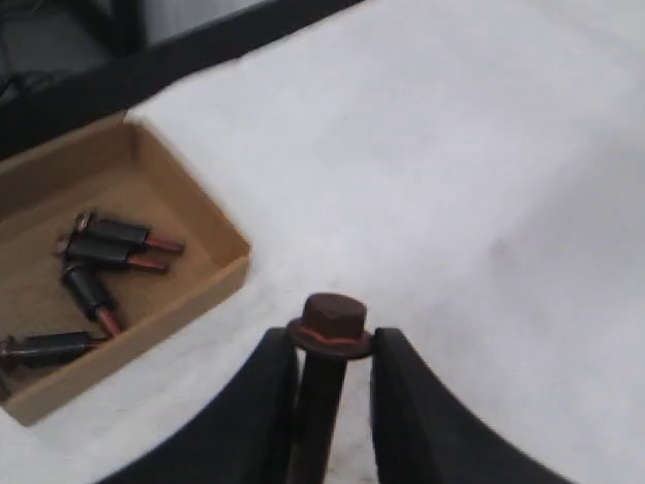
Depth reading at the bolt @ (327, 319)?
~107mm
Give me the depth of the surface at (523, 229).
~426mm
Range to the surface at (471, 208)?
~429mm
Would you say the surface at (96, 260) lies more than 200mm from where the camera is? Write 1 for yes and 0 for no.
1
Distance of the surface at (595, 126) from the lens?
~500mm
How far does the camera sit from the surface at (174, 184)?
~390mm
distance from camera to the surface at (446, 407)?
~83mm
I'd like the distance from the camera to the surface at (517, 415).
~344mm
